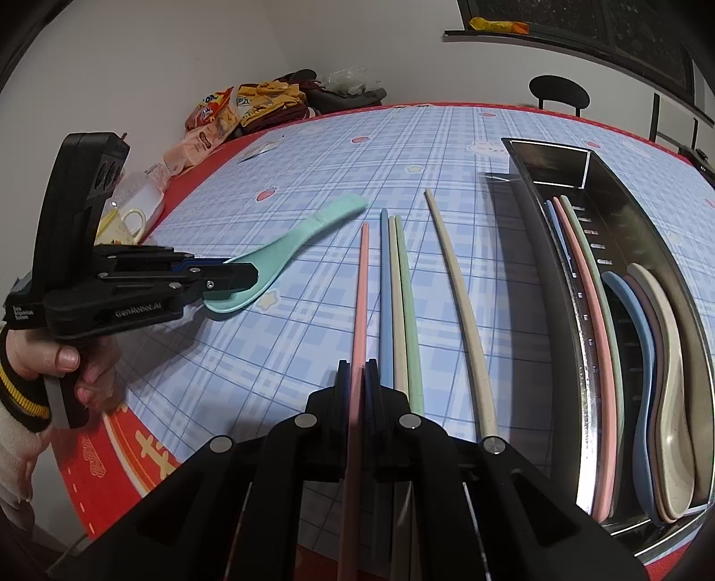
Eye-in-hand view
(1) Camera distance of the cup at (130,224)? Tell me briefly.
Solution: About 299 mm from the camera.
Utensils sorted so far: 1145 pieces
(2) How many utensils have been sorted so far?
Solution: 1145 pieces
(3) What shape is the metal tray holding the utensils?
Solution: A long rectangle
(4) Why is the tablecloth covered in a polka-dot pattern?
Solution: It isn't polka-dotted; the tablecloth has a plaid pattern.
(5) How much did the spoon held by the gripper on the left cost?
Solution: I can't tell its price from the photo.
